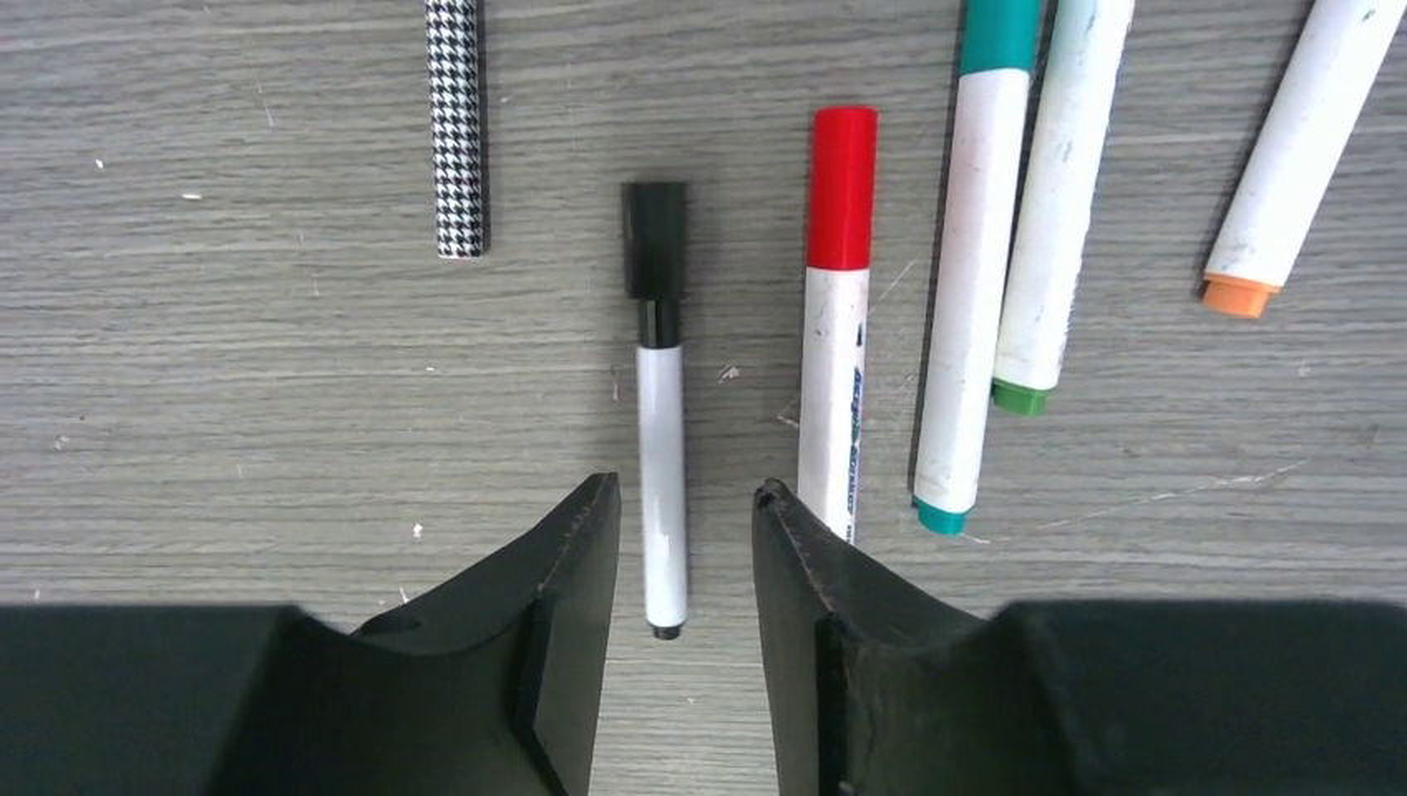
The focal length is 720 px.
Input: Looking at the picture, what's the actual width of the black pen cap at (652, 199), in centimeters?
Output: 1.2 centimeters wide.
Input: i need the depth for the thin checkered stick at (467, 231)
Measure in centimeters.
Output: The depth is 14.8 centimeters.
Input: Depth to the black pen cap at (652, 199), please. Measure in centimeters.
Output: 13.8 centimeters or so.
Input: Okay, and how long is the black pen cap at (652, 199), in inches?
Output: 0.9 inches or so.
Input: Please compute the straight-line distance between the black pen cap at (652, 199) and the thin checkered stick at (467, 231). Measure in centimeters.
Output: 4.0 centimeters
